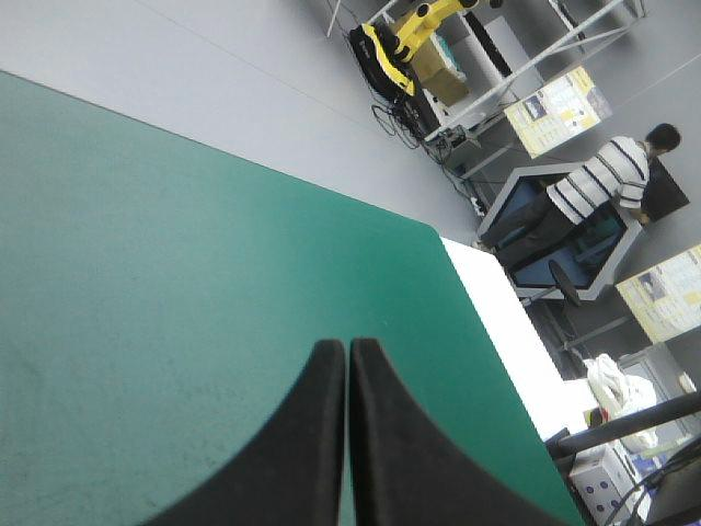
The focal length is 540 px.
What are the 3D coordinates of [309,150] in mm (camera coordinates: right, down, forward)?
(-193, -449, 2839)

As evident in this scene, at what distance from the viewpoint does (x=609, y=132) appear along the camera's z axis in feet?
13.568

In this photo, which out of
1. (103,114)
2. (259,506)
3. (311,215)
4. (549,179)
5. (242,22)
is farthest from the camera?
(549,179)

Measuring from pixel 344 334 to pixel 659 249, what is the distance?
3924mm

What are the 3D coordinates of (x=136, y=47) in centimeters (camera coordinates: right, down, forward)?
(-81.3, -73.1, 211.7)

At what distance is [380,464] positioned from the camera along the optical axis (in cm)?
7.1

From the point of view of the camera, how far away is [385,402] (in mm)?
88

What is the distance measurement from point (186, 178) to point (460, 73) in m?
4.335

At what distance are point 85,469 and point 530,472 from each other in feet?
2.198

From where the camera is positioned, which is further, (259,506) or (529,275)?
(529,275)

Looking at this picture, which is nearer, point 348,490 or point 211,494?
point 211,494

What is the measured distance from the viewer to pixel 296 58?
10.947 ft

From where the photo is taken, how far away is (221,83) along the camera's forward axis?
8.171 feet

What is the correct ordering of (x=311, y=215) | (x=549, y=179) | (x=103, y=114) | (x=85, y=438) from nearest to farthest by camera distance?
(x=85, y=438) → (x=103, y=114) → (x=311, y=215) → (x=549, y=179)

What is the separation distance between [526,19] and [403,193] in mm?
1983

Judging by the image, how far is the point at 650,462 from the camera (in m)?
1.441

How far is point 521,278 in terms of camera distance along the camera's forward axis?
409.4 centimetres

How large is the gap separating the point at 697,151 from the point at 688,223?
1.671 ft

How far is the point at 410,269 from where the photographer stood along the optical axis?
841 millimetres

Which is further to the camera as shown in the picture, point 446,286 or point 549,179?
point 549,179

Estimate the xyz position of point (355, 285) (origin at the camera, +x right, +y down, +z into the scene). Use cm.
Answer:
(1.2, 6.2, 68.0)

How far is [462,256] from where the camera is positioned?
1.621 metres

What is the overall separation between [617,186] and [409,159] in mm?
1429
